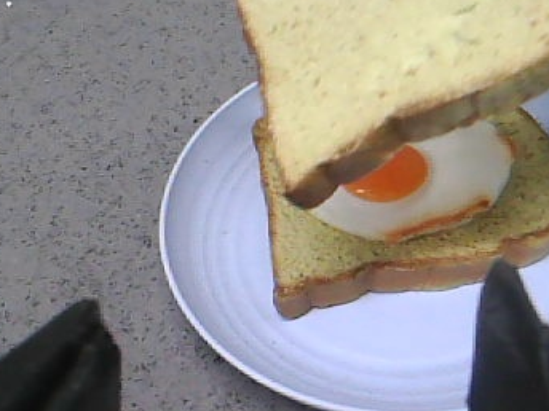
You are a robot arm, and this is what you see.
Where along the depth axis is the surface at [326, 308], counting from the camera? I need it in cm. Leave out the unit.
35

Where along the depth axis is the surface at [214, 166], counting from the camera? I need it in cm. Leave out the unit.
40

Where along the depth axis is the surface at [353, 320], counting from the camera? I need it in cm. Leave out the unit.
35

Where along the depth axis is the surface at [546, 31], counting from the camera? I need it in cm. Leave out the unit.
23

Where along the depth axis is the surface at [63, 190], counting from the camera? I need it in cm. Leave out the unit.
43

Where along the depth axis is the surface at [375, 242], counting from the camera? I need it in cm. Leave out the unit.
35

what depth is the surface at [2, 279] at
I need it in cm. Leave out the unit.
40

